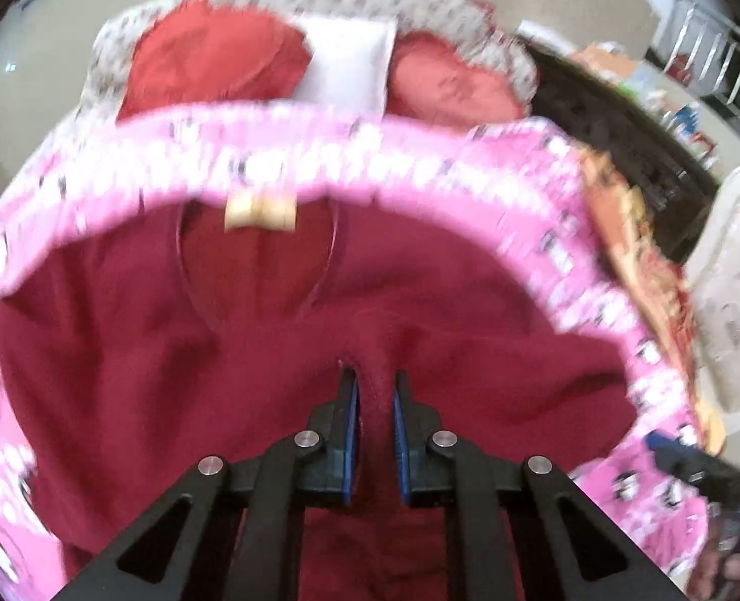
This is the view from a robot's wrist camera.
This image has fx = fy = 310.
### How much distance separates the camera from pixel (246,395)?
0.150 meters.

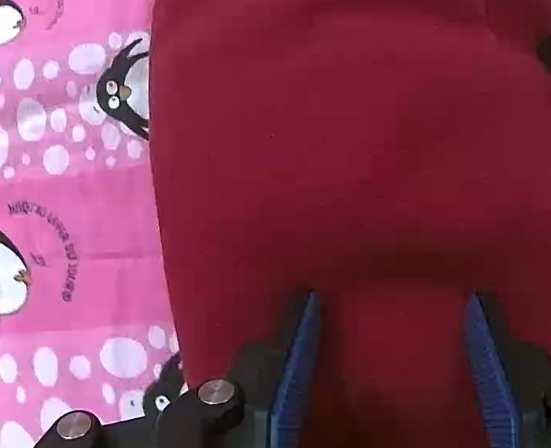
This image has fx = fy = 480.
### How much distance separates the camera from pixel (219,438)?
0.075 meters.

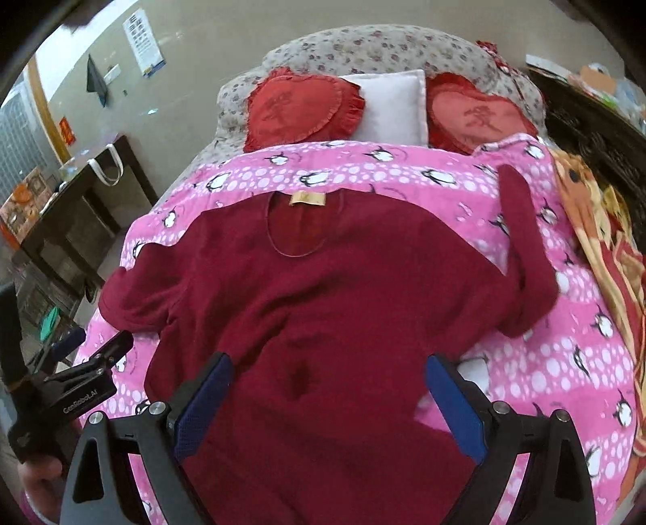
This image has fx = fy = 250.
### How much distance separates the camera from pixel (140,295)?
0.290 meters.

